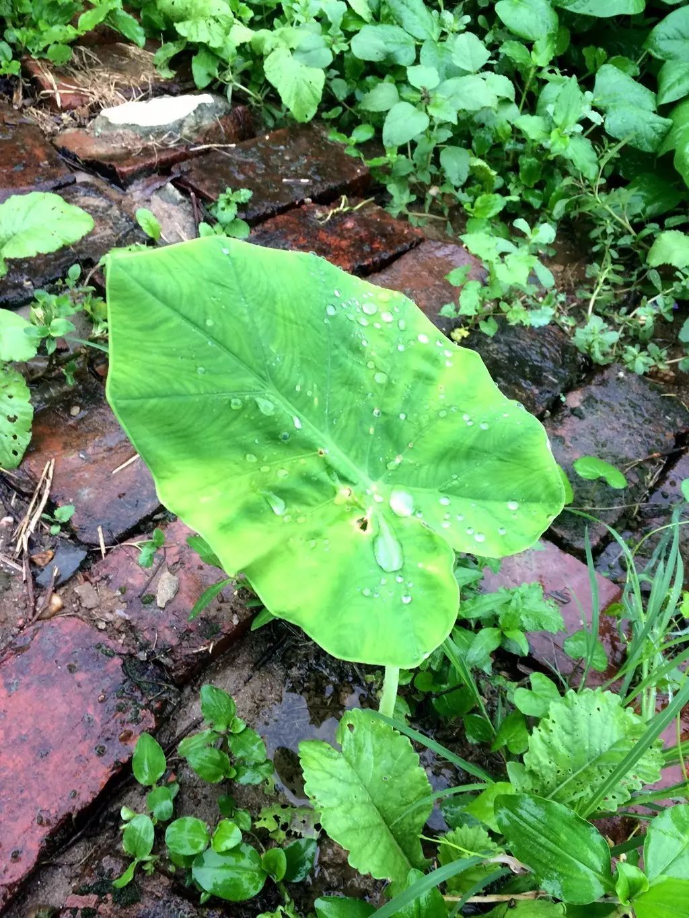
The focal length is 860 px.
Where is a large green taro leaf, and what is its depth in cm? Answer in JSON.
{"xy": [321, 439], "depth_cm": 56.2}
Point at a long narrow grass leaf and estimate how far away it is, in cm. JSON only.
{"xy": [437, 747], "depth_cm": 56.3}
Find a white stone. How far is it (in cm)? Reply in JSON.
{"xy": [156, 110], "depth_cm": 101.9}
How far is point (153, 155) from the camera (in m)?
0.97
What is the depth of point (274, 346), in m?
0.54
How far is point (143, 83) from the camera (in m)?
1.07
